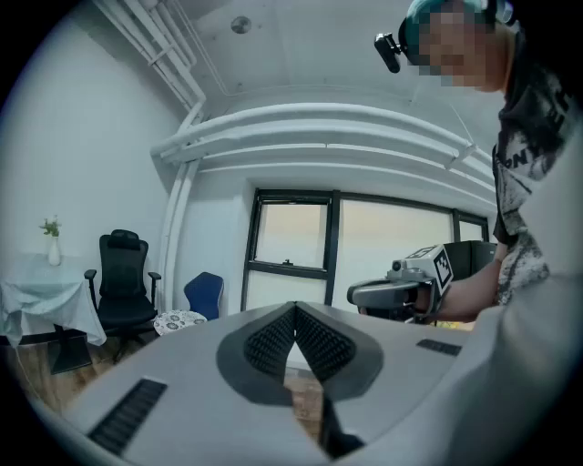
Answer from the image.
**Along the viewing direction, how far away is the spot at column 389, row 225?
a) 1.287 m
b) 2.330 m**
a)

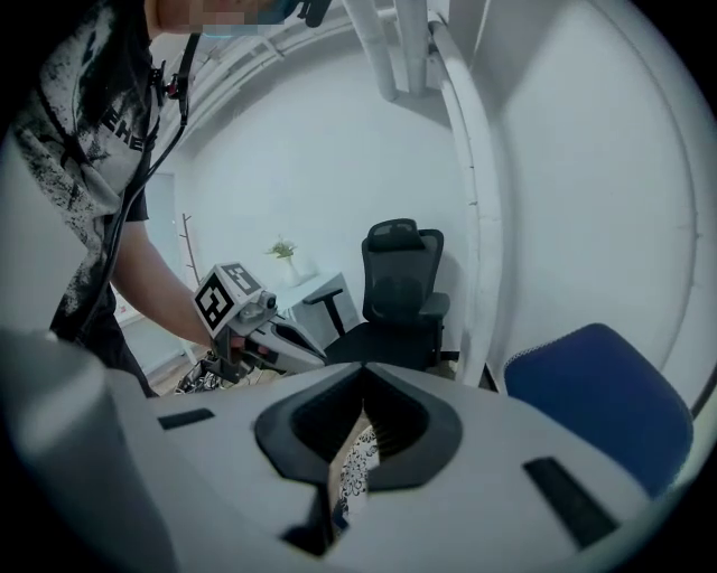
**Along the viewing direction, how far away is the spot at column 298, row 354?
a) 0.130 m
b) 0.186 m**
b)

